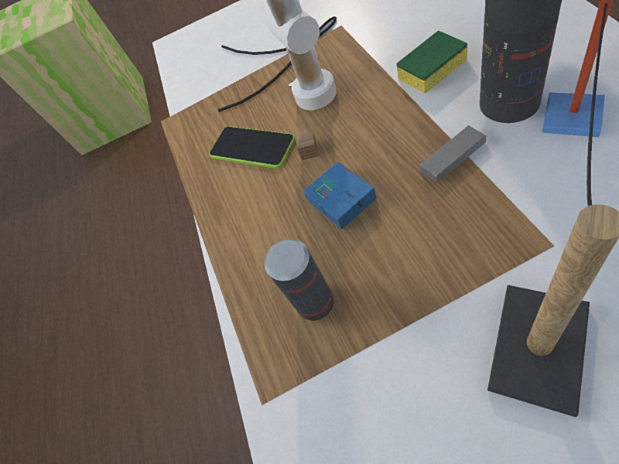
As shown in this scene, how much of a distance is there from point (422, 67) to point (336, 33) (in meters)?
0.25

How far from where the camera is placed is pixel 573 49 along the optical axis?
723 mm

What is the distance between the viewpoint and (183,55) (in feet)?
3.35

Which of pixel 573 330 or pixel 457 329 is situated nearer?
pixel 573 330

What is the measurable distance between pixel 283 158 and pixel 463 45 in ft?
1.16

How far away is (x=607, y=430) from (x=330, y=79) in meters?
0.63

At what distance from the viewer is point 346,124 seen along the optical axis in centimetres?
77.1

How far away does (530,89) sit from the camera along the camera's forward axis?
0.63 m

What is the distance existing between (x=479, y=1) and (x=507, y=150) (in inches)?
14.45

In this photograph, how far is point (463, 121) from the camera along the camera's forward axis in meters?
0.71

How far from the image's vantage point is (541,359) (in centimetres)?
49.0

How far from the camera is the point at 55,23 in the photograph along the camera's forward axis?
1.71 metres

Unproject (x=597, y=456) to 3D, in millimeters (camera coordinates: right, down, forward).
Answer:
(285, 222, 445)

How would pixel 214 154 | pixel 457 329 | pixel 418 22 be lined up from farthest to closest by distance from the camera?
pixel 418 22 → pixel 214 154 → pixel 457 329

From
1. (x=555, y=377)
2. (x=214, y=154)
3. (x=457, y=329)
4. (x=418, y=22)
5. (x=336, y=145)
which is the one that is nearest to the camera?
(x=555, y=377)

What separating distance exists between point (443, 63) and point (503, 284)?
0.39 m

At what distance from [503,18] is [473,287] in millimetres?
332

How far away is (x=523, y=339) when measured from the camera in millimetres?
505

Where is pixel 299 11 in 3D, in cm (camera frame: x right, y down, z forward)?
(-1.6, -33.2, 67.6)

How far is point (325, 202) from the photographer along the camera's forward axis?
0.66 metres

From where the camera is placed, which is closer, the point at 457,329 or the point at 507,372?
the point at 507,372

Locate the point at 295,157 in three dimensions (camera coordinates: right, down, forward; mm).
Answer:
(-24, -127, 763)
